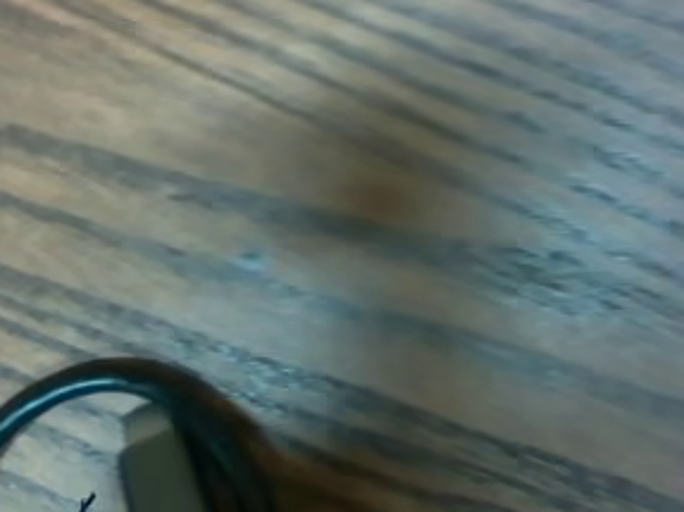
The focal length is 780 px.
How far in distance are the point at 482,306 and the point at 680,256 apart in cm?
2.5

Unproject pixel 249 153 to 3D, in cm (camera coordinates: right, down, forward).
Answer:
(-1.3, -1.4, 10.9)

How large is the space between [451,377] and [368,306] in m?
0.015

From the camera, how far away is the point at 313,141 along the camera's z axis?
10.9 cm

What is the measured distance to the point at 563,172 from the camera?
10.7cm

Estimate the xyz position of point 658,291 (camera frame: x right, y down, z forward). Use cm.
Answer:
(3.9, 0.5, 10.6)

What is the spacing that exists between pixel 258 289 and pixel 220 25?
0.124 ft

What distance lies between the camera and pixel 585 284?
106 mm

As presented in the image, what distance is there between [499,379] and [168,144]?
2.20 inches

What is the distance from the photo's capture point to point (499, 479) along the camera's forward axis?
106mm

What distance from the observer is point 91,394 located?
11.0cm

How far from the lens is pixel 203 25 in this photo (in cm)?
11.0

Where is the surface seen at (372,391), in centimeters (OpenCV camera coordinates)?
(0.4, 1.9, 10.7)

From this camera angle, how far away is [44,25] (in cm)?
11.1

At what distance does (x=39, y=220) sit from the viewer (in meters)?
0.111

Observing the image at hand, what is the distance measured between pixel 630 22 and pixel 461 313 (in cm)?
4.2

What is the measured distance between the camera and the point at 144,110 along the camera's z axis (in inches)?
4.33
